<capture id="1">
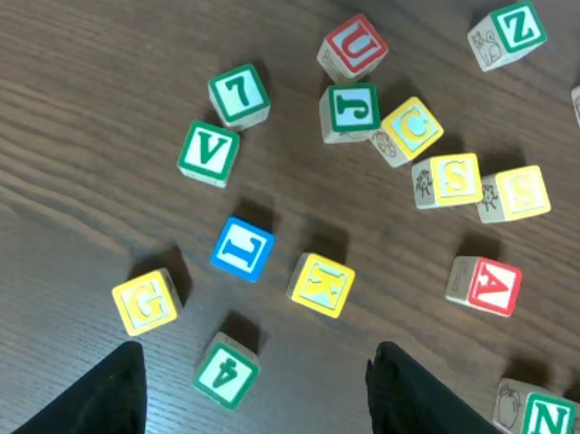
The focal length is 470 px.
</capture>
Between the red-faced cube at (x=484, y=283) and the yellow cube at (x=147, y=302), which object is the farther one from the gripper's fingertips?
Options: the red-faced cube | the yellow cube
the red-faced cube
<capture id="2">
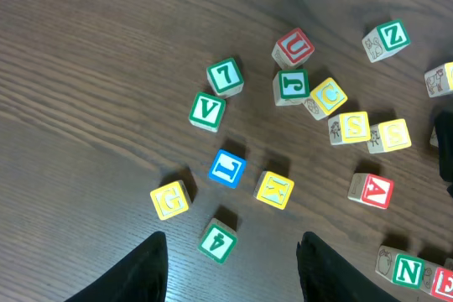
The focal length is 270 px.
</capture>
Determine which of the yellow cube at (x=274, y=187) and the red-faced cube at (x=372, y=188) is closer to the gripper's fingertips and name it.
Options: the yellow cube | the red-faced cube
the yellow cube
